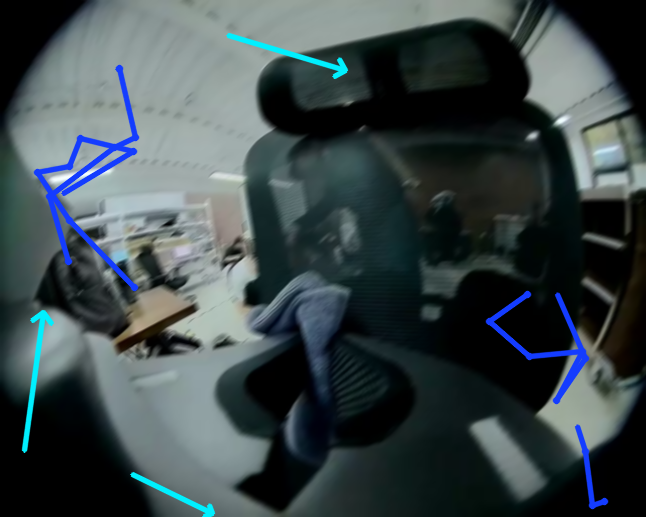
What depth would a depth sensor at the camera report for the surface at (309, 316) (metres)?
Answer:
0.088 m
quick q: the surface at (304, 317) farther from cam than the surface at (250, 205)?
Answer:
no
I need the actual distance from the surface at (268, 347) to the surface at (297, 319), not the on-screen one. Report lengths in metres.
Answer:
0.025 m
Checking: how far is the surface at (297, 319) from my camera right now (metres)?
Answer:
0.092 m
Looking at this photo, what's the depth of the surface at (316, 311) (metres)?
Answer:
0.088 m
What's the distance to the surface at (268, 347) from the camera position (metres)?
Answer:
0.071 m
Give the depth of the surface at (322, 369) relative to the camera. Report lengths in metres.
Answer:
0.082 m
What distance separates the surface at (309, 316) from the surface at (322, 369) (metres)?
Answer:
0.036 m
